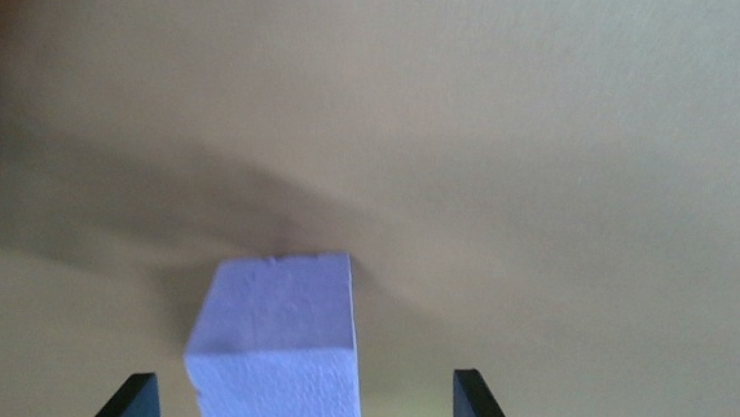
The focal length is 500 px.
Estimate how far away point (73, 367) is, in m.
0.248
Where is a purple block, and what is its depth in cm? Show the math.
Location: (269, 351)
Opposite edges: (187, 366), (356, 354)
Span in the image = √((356 - 187)² + (366 - 354)²) = 169 px
Real span ≈ 5.7 cm
Distance from the camera = focal length · real span / span in the image = 500 · 5.7 / 169 = 16.9 cm
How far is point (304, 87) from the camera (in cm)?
18.7
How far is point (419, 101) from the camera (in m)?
0.189
